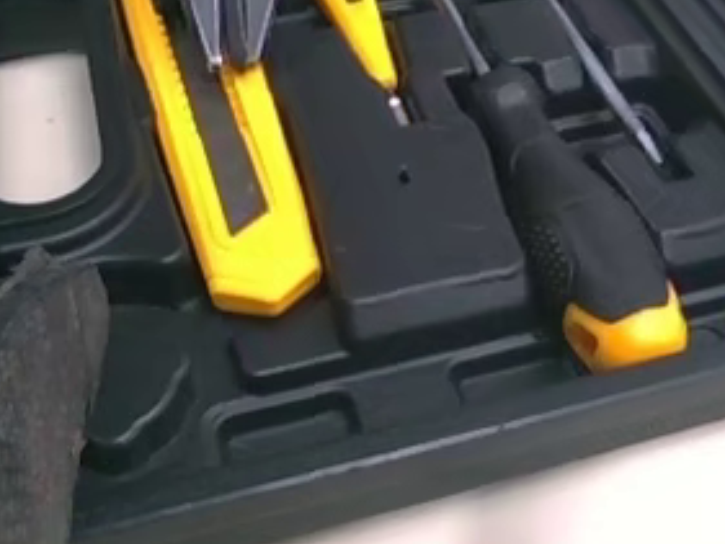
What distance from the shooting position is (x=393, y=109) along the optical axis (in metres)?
0.24

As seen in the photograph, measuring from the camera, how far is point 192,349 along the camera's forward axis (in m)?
0.21

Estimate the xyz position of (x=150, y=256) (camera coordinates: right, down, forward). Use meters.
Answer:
(-0.044, -0.003, 0.210)

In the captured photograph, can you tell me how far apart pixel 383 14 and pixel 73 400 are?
201mm

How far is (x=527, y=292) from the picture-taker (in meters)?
0.21

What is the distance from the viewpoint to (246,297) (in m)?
0.21

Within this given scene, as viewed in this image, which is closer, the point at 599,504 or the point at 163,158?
the point at 599,504

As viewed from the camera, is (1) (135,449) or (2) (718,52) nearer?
(1) (135,449)

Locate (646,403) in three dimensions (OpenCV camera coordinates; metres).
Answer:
(0.051, 0.024, 0.184)

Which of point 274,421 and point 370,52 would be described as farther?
point 370,52

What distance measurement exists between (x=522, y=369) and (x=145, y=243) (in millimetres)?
81

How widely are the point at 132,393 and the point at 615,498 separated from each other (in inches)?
3.62

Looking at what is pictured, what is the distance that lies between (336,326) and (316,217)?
26mm

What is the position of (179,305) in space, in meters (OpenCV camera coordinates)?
(-0.038, 0.007, 0.214)

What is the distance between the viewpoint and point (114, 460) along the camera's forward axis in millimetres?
189

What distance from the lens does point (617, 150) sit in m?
0.23

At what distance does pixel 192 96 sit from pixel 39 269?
152mm

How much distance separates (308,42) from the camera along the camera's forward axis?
0.829 ft

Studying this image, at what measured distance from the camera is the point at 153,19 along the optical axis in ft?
0.83

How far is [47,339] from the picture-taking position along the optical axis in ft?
0.28

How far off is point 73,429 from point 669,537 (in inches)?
4.93
